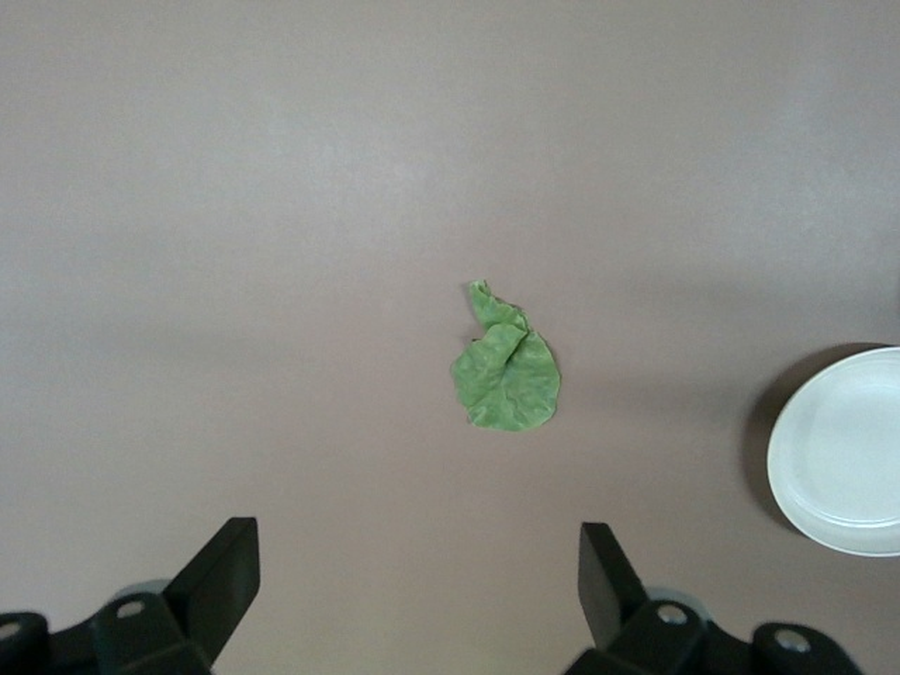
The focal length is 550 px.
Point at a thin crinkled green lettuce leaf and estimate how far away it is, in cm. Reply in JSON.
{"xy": [504, 373], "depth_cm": 52.7}
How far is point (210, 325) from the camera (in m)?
0.562
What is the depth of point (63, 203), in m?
0.553
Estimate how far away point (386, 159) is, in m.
0.503
